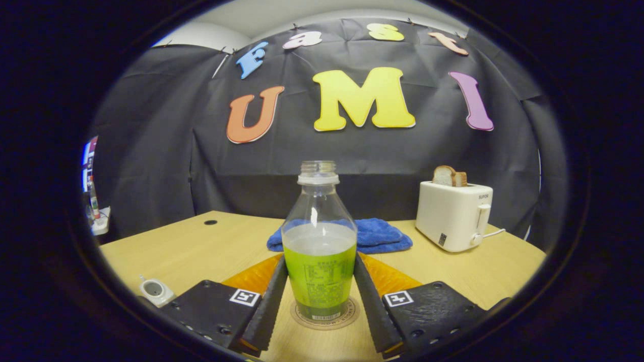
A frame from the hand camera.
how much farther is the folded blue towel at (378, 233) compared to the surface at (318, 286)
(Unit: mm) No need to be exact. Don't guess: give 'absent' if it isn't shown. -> 255 mm
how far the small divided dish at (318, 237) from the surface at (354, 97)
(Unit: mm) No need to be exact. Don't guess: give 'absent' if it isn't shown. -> absent
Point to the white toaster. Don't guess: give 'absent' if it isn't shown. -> (454, 216)
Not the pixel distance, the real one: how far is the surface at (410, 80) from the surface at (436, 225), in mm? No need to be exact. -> 597 mm
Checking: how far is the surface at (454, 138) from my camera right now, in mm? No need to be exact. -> 411 mm
